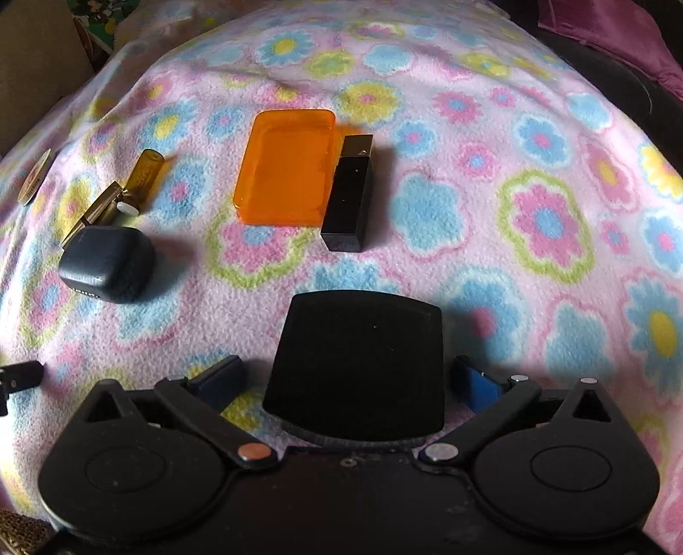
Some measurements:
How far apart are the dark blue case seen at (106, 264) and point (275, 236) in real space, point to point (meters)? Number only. 0.107
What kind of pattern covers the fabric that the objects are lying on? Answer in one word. Floral
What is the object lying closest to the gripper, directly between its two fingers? A flat black case or compact
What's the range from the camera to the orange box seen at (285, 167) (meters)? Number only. 0.186
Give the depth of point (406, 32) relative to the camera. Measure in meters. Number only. 0.283
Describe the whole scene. Several small items are spread out on a soft, pastel blanket printed with flowers. They include a bright orange rectangular item, a shiny black stick-shaped item, a rounded dark case, some small gold-coloured tubes and a flat black item. A black gripper reaches in from the bottom of the view, and a purple fabric item is visible at the top right.
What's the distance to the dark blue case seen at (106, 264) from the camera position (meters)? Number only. 0.147
